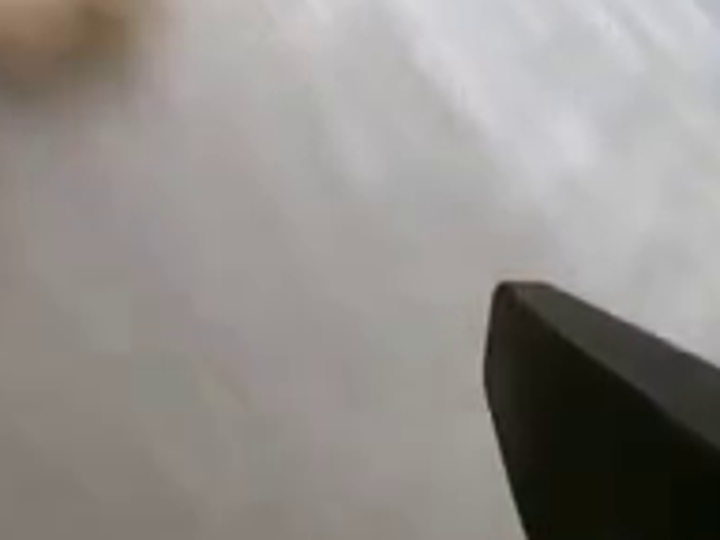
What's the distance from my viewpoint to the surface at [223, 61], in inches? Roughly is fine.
about 10 inches
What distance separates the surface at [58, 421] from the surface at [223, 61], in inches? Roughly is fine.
about 3 inches
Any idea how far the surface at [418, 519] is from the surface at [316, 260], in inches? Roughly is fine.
about 2 inches
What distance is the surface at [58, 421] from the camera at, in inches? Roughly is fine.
about 10 inches
